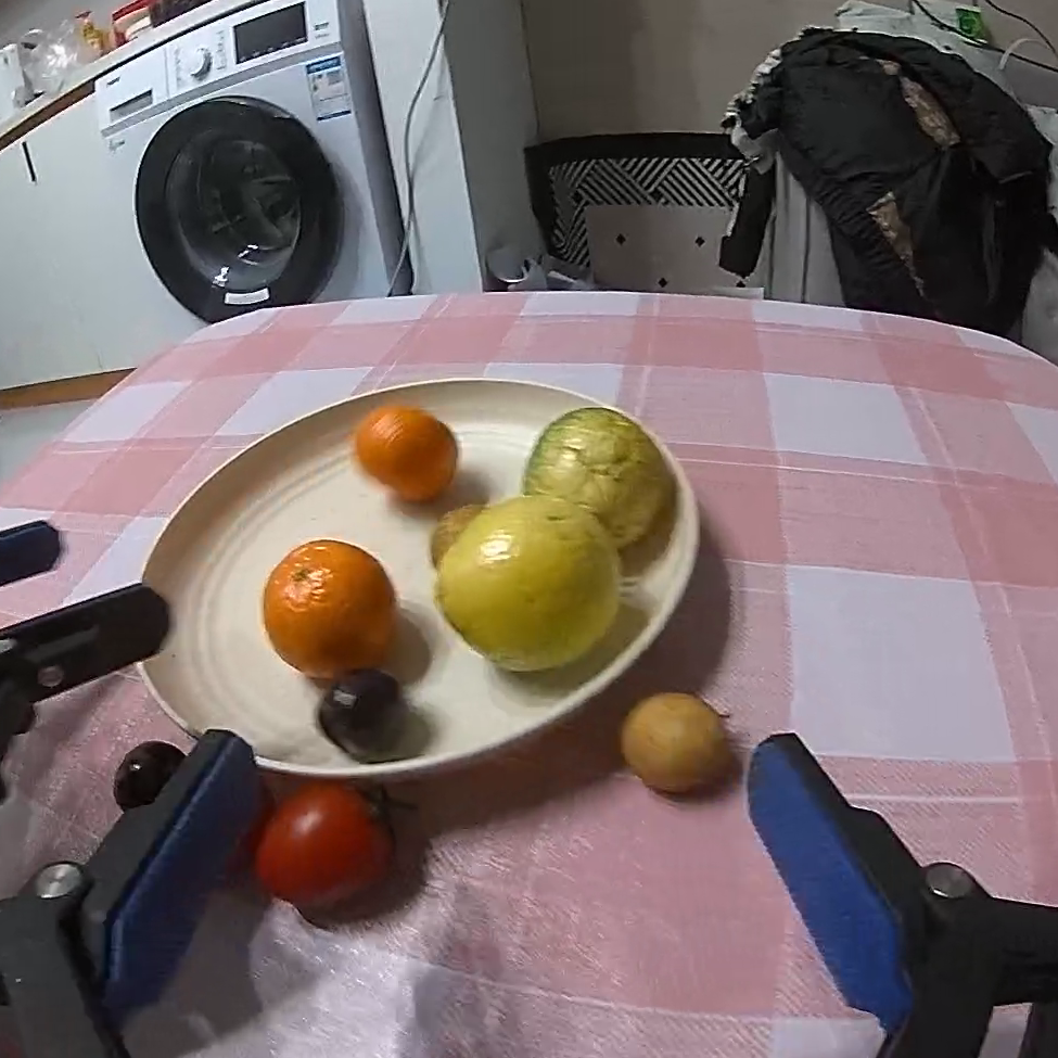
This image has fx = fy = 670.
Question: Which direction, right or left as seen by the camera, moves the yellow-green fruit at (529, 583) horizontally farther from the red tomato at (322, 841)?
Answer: right

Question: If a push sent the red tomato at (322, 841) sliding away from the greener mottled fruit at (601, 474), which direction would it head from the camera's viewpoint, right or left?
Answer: left

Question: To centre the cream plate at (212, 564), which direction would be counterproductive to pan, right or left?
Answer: right

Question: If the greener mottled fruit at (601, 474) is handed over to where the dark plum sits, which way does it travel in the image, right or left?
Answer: left

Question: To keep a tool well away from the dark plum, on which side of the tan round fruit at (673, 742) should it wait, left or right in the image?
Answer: right

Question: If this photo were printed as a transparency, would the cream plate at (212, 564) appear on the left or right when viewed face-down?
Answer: right

